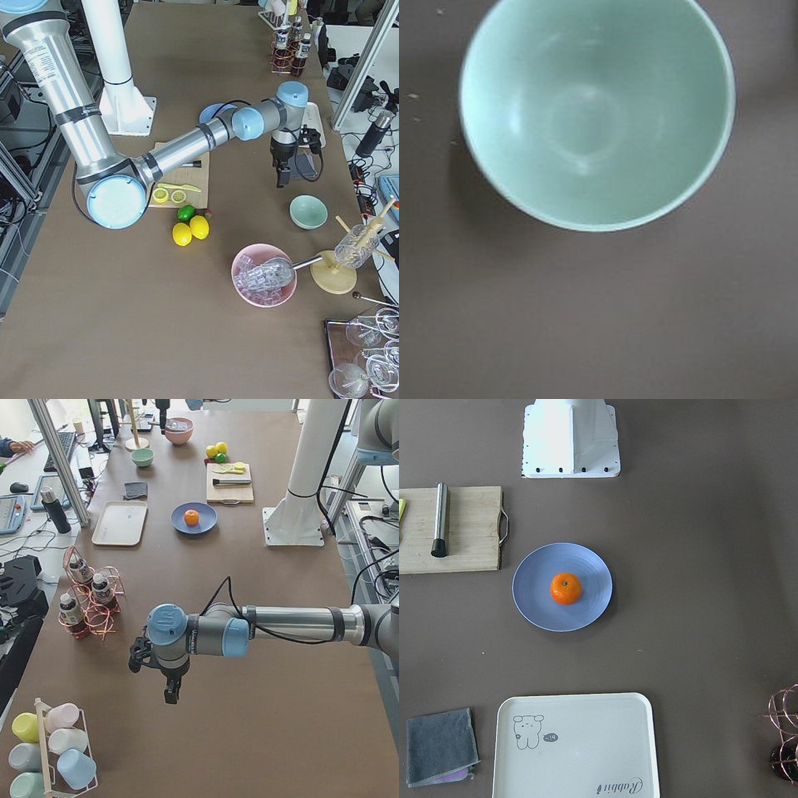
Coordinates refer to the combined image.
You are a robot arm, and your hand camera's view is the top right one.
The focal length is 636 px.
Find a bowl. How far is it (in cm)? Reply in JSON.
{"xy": [596, 92], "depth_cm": 36.0}
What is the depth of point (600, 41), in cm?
35.1
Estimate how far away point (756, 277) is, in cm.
36.8
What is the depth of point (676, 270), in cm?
36.5
